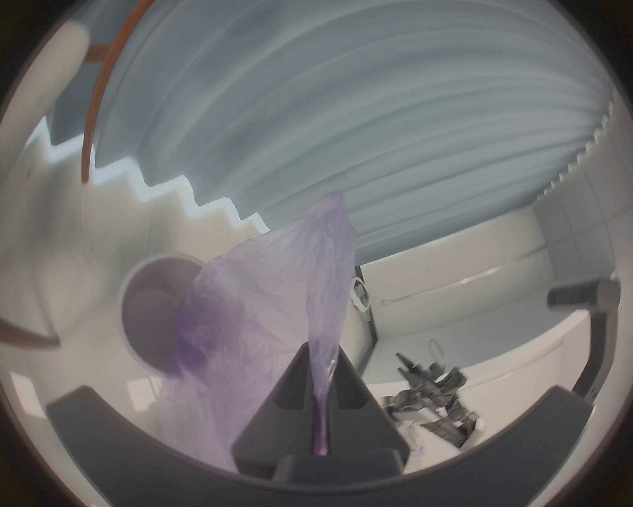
Is the camera more than 0.8 m away from the spot at pixel 442,351? (Y/N)

Y

Which of the spot at pixel 441,155 or the spot at pixel 365,268 is the shorter distance from the camera?

The spot at pixel 441,155

Camera-to-spot at pixel 365,292 range?

Approx. 2.07 m

Is the spot at pixel 395,270 nearer to the camera than the spot at pixel 288,137, or the other way round?

The spot at pixel 288,137

How far is the spot at pixel 365,268 located from the spot at pixel 395,270?

Approx. 0.40 m

What is the distance between the camera and the spot at pixel 446,314?

Approx. 1.68 m

